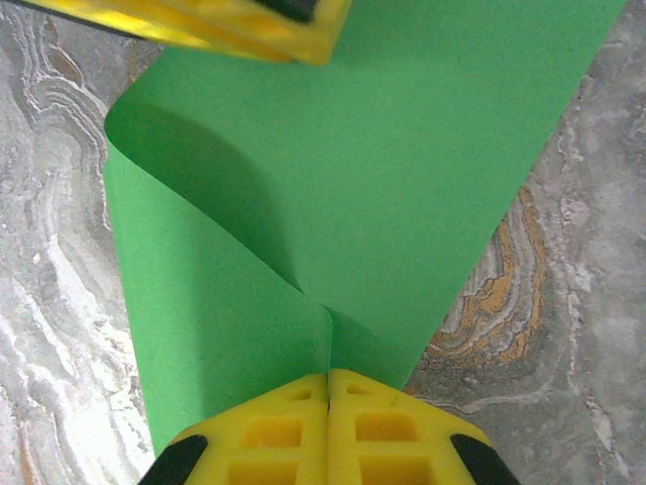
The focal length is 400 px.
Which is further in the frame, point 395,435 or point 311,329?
point 311,329

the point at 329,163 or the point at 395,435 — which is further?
the point at 329,163

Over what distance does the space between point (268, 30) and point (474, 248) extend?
6.4 cm

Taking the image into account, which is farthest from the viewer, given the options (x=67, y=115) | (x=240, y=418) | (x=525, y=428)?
(x=67, y=115)

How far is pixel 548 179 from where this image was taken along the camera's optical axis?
0.093m

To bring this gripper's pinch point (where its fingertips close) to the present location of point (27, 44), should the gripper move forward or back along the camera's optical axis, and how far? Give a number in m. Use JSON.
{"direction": "forward", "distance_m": 0.025}

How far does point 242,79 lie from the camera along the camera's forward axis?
0.105 metres

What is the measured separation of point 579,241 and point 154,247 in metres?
0.106

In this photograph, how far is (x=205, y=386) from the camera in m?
0.099

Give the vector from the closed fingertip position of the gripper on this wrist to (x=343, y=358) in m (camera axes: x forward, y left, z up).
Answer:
(0.002, -0.004, 0.008)

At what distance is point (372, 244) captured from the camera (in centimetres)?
9.6

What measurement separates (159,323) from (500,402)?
0.086 meters

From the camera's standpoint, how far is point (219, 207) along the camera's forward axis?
104mm

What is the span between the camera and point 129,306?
0.105m

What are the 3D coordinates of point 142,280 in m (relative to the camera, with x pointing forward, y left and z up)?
(0.105, 0.048, -0.010)

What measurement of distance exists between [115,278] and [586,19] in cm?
13.5

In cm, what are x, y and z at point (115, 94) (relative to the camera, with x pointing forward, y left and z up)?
(11.2, 6.0, 4.3)

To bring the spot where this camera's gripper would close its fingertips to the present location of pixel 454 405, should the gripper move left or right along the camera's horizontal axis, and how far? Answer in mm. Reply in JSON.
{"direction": "right", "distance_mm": 30}

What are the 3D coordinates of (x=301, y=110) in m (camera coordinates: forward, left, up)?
(0.102, 0.006, 0.034)

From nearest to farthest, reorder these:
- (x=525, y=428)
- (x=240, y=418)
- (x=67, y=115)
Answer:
(x=240, y=418)
(x=525, y=428)
(x=67, y=115)

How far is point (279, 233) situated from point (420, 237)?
35mm

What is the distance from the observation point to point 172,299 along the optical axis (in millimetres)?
102

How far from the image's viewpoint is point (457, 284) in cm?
9.4

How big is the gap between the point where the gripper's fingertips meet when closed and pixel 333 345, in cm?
1.1

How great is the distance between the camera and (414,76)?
0.317 ft

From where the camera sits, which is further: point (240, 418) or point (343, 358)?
point (343, 358)

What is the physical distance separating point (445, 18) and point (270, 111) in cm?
4.9
